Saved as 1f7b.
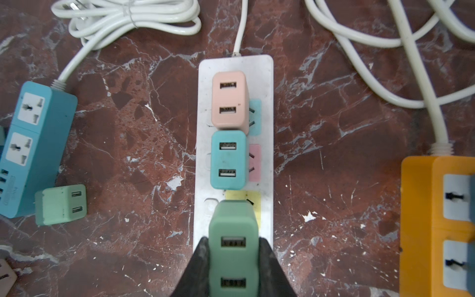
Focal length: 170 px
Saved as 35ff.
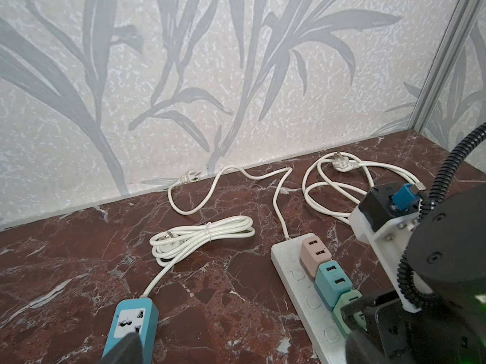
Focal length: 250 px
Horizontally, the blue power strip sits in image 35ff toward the left.
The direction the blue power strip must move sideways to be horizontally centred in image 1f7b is right.
